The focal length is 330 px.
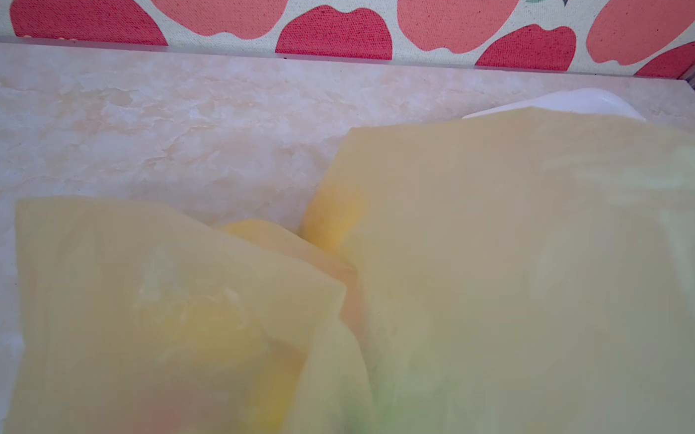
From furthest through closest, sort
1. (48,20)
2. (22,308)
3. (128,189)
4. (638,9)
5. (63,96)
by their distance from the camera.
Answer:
(638,9) > (48,20) > (63,96) > (128,189) > (22,308)

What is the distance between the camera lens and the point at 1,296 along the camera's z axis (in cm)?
25.8

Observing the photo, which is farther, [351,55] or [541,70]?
[541,70]

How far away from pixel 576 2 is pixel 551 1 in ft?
0.142

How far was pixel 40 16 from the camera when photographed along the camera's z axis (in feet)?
1.388

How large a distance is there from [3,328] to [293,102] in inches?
13.97

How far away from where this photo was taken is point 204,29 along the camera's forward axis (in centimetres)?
47.2

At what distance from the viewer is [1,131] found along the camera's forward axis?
1.108ft

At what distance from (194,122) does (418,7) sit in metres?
0.354

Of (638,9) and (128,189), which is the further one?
(638,9)

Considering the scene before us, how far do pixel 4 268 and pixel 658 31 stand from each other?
0.951 m

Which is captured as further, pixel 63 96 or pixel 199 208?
pixel 63 96

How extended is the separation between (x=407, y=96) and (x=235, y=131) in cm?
24.5

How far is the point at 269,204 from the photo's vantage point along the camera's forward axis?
0.353 meters

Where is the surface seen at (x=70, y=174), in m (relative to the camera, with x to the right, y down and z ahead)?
(-0.280, -0.040, 0.327)

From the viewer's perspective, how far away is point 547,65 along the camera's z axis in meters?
0.624

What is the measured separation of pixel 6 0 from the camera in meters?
0.404

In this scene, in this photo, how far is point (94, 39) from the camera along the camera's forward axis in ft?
1.495

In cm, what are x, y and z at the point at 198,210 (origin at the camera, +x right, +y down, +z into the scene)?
(-15.2, -0.6, 33.3)

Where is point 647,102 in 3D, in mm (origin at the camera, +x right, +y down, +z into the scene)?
(500, -178, 593)

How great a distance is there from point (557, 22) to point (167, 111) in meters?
0.598

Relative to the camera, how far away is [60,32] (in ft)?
1.447

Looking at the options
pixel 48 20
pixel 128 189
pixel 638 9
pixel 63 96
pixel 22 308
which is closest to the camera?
pixel 22 308
